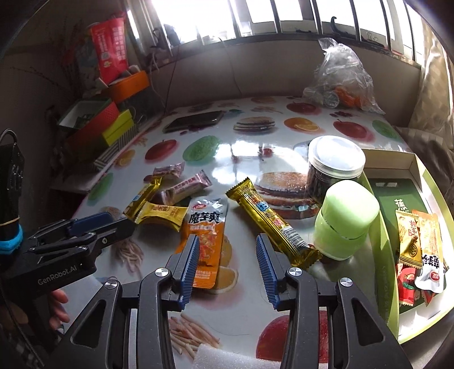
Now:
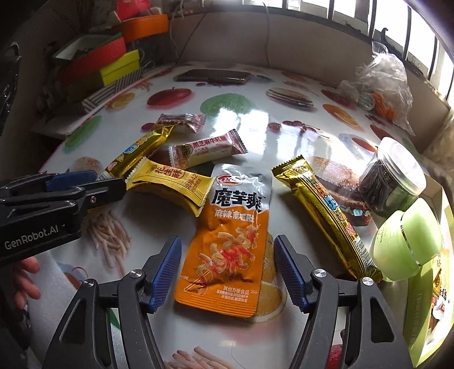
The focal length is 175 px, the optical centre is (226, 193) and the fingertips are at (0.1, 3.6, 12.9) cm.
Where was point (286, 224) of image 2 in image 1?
[236, 228]
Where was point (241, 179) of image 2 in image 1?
[206, 204]
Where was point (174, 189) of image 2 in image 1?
[163, 217]
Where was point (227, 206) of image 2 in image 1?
[197, 222]
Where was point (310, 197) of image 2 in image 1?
[247, 206]
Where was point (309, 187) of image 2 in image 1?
[246, 199]
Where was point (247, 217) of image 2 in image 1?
[209, 227]
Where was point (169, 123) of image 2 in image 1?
[160, 175]
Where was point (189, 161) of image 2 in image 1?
[174, 199]
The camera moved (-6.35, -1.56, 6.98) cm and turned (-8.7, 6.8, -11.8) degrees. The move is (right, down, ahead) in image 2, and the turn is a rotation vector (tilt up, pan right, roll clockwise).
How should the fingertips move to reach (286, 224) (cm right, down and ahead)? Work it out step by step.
Match in image 1: (236, 228)
Lens distortion: small
Without the rotation = (236, 228) rotated by (8.7, -6.8, 11.8) degrees = (211, 200)
Parallax in x = 211 - 286 = -75 px
Pixels from centre = 211 - 226 = -15 px
Depth = (focal length · move right - pixels from centre · move ahead) / parallax = (175 · (-6.35) - (-15) · 6.98) / (-75) = (-1111.25 - (-104.7)) / (-75) = -1006.55 / (-75) = 13.4 cm
Right of the camera ≈ 4.8 cm
Down from the camera ≈ 2.5 cm
From the fingertips = (right, down, depth) - fingertips = (4.8, 2.5, 13.4) - (0.1, 3.6, 12.9) = (4.7, -1.1, 0.5) cm
Between the fingers? maybe
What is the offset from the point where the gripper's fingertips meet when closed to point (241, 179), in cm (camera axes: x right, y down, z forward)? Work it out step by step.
Match in image 1: (206, 204)
Lens distortion: small
Without the rotation = (206, 204) rotated by (8.7, -6.8, 11.8) degrees = (185, 171)
Parallax in x = 185 - 241 = -56 px
Pixels from centre = 185 - 226 = -41 px
Depth = (focal length · move right - pixels from centre · move ahead) / parallax = (175 · (-6.35) - (-41) · 6.98) / (-56) = (-1111.25 - (-286.18)) / (-56) = -825.07 / (-56) = 14.7 cm
Right of the camera = (x - centre x) · depth / focal length = (241 - 226) · 14.7 / 175 = 1.3 cm
Down from the camera = (y - centre y) · depth / focal length = (179 - 193) · 14.7 / 175 = -1.2 cm
From the fingertips = (right, down, depth) - fingertips = (1.3, -1.2, 14.7) - (0.1, 3.6, 12.9) = (1.2, -4.8, 1.8) cm
Between the fingers? no
